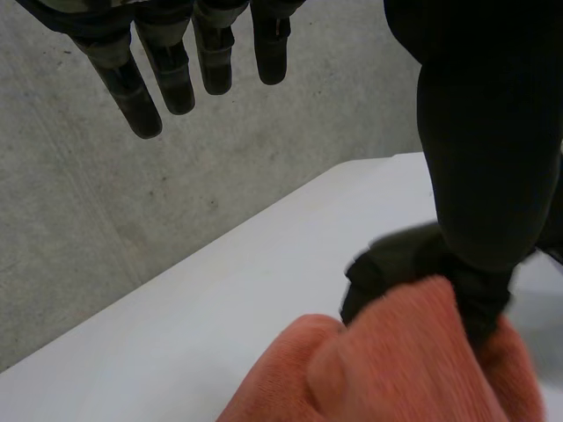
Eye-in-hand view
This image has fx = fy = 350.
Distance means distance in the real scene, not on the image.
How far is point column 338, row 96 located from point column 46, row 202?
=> 78.1 centimetres.
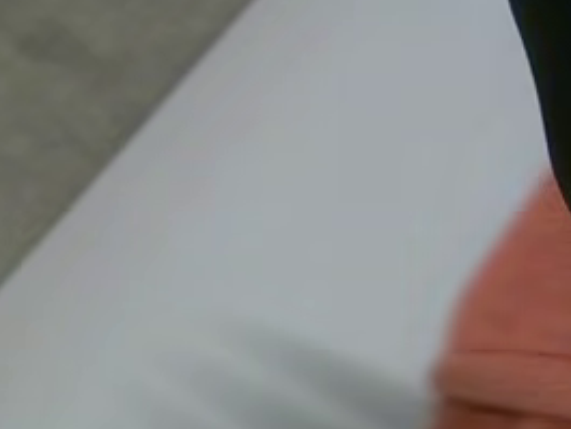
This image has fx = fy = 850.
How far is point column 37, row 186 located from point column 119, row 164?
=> 6.8 centimetres.
